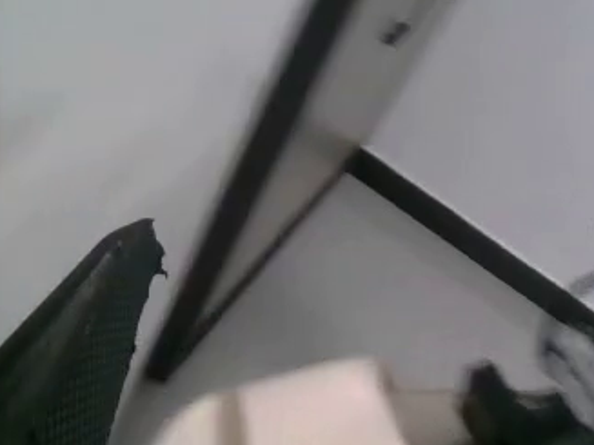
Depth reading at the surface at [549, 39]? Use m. 1.17 meters
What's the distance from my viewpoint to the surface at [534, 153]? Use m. 1.29 meters
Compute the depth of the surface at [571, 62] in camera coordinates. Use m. 1.20 meters
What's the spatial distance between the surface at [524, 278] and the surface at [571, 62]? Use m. 0.46 meters
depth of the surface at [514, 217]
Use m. 1.32 meters
